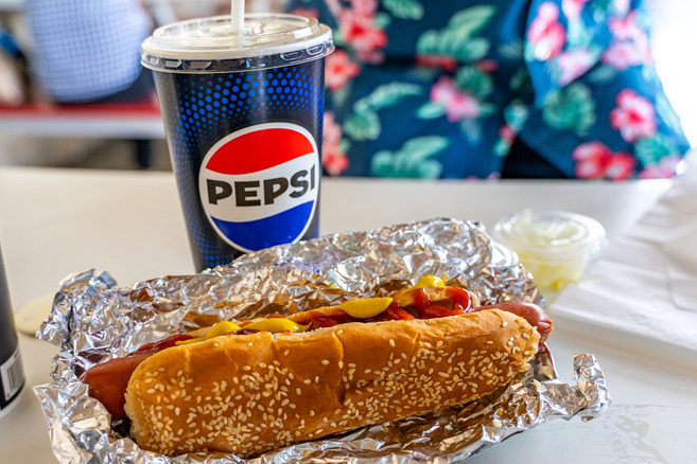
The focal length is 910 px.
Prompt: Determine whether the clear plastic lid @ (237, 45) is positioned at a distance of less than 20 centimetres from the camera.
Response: No.

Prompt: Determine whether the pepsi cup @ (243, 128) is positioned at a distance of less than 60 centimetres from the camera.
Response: Yes.

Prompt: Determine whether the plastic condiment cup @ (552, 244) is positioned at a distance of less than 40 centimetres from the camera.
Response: No.

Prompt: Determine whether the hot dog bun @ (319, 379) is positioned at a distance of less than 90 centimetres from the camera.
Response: Yes.

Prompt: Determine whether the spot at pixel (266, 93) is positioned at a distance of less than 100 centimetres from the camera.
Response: Yes.

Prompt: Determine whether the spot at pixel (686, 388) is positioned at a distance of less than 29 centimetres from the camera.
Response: No.

